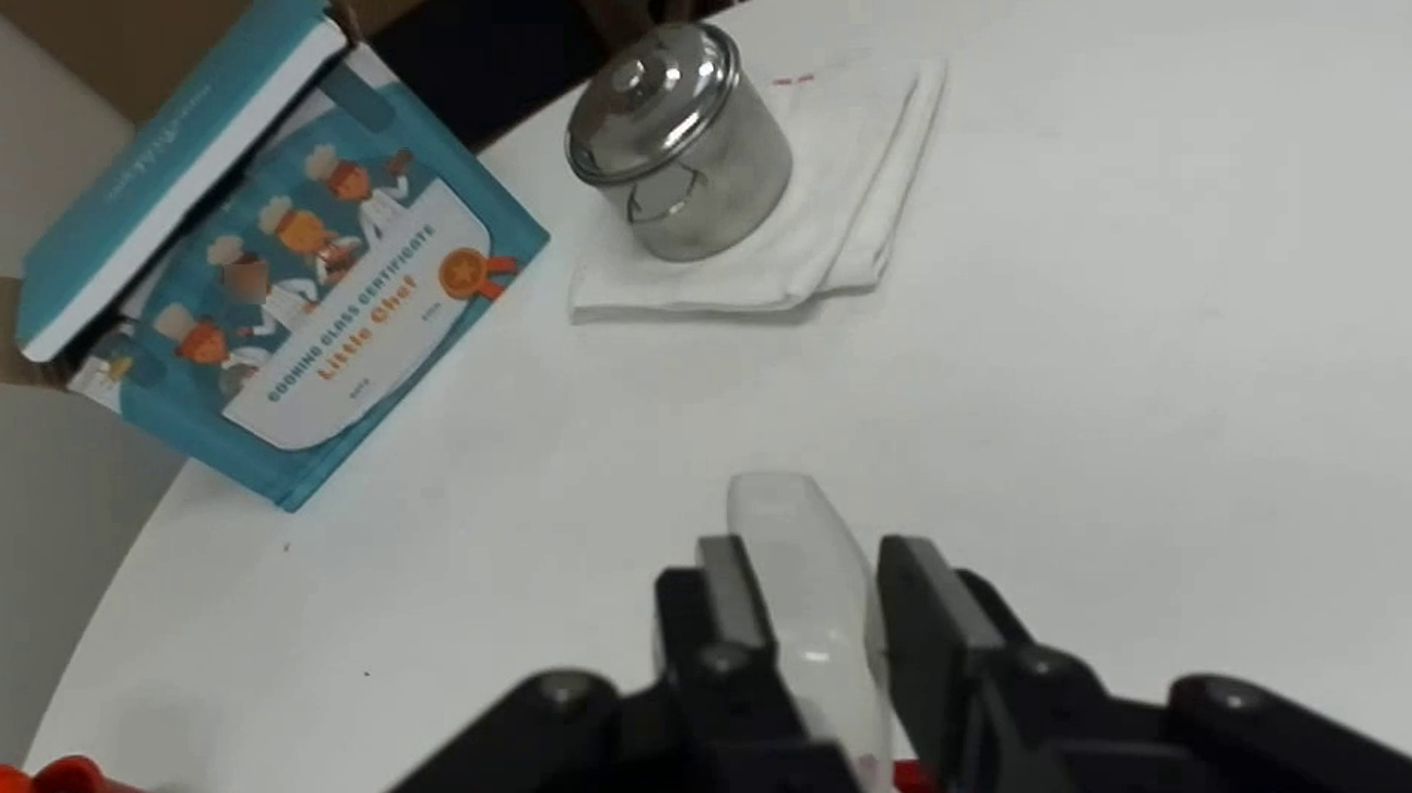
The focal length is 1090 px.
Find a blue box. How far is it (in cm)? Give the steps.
Pixel: (296, 239)
Edge pixels: (116, 409), (426, 109)
Size in the image = √((426 − 116)² + (409 − 109)²) = 431 px
Real size ≈ 22.8 cm
Depth = focal length × real size / size in the image = 1090 × 22.8 / 431 = 57.7 cm
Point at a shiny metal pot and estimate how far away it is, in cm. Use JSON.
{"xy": [674, 135], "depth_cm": 50.4}
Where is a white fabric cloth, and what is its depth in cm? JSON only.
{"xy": [852, 110], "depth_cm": 55.5}
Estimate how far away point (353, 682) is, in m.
0.57
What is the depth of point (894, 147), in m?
0.53
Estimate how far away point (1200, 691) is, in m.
0.12
